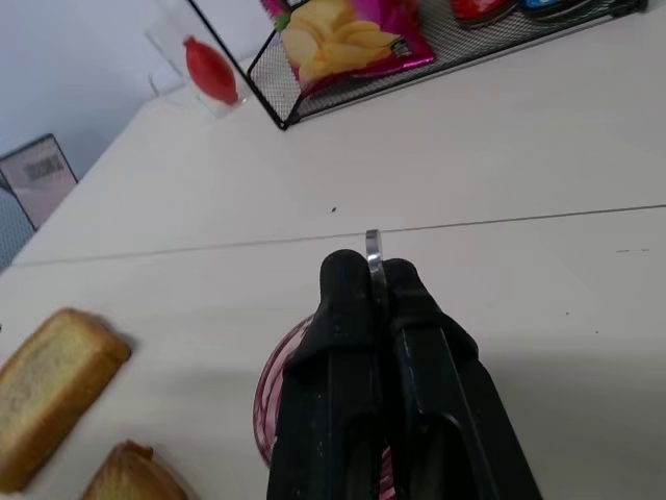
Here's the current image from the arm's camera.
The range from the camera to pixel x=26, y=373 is 35.9 cm.
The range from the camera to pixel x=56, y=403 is 31.4 cm.
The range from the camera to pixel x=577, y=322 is 18.1 cm.
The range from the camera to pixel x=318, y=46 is 38.2 cm.
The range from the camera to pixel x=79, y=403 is 32.3 cm.
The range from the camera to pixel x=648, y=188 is 20.0 cm.
